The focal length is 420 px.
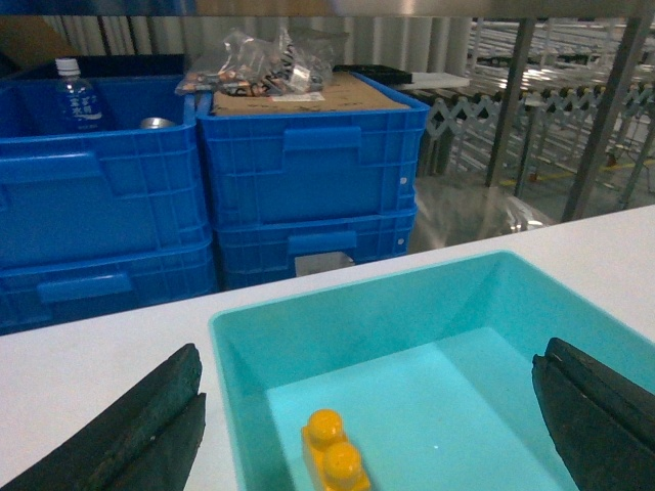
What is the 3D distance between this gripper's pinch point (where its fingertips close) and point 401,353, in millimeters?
359

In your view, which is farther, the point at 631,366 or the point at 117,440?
the point at 631,366

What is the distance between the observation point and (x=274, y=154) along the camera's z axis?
1.835 ft

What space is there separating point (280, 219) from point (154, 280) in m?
0.19

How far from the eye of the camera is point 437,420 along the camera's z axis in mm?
378

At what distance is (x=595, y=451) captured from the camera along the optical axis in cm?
8.4

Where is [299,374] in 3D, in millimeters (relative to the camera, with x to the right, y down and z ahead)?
(-37, 117, 408)

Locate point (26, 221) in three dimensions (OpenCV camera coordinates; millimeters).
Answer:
(-358, -40, 476)

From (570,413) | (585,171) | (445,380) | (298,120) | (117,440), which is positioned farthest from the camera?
(585,171)

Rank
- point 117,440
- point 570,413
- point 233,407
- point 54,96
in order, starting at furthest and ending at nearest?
point 54,96 → point 233,407 → point 570,413 → point 117,440

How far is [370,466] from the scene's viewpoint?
0.34 meters

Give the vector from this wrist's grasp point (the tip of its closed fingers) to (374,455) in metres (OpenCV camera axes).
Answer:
(0.022, 0.146, 0.249)

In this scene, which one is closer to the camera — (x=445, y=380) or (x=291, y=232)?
(x=445, y=380)

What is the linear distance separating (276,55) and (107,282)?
1.554 ft

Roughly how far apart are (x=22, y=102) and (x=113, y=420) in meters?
0.91

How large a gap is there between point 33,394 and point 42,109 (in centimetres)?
59.2

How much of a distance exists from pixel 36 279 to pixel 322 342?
37.4 centimetres

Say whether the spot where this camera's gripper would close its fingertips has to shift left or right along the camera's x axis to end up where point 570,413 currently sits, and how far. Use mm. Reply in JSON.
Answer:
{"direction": "right", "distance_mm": 42}

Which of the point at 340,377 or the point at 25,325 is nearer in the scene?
the point at 340,377

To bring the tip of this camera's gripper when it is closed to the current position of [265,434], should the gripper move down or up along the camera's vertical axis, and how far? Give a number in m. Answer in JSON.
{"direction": "down", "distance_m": 0.133}

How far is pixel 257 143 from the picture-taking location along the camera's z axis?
0.55 meters

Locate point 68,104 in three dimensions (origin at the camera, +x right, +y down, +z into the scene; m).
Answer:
(-0.463, -0.260, 0.710)

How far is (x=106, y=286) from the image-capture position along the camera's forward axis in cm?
52.7

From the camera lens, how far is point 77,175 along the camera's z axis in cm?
45.4

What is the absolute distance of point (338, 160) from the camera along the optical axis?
585mm

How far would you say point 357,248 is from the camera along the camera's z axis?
66.2cm

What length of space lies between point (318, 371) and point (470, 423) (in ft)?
0.49
